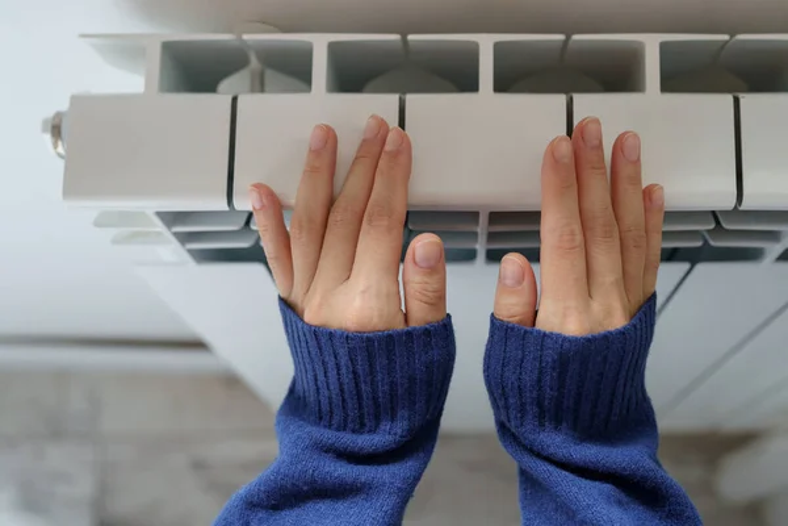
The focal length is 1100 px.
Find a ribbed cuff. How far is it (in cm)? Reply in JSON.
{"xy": [369, 375], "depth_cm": 54.5}
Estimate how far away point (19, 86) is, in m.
0.633
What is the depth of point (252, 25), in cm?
55.8
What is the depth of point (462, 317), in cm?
67.5
